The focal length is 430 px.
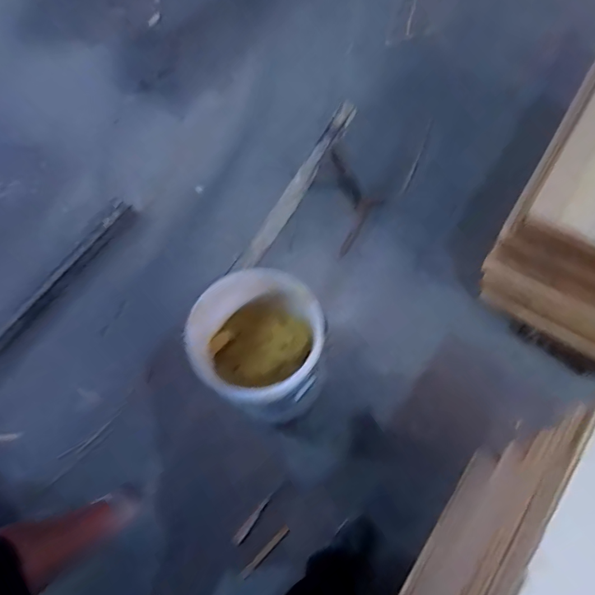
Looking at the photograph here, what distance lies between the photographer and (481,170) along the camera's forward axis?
218.3 cm

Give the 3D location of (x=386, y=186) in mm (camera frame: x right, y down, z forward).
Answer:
(437, -544, 2133)

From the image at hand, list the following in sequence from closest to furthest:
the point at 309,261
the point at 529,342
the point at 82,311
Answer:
the point at 529,342 → the point at 309,261 → the point at 82,311

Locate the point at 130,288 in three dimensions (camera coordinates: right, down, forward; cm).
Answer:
(-79.5, -4.4, 206.7)

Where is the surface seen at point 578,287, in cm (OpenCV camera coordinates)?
(84.7, -3.0, 130.8)

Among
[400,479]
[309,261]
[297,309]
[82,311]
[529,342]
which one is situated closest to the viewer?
[297,309]

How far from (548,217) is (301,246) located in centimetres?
92.3

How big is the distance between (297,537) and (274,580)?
0.141 m

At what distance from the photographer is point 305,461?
61.23 inches

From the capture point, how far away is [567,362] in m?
1.585

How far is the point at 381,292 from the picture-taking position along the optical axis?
1.759 metres

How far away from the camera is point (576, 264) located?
1.264 metres

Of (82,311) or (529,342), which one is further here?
(82,311)

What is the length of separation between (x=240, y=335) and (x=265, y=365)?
4.26 inches

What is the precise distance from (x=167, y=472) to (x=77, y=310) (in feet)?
2.993

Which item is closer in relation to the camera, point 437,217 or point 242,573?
point 242,573

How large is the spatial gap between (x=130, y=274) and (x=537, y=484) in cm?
185.7

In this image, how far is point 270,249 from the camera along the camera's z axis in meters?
1.744

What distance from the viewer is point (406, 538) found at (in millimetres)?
1300

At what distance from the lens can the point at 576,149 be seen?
1218 millimetres

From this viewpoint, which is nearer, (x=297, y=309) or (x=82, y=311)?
(x=297, y=309)

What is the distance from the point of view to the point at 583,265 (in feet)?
4.100

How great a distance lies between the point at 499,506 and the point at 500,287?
76.5cm
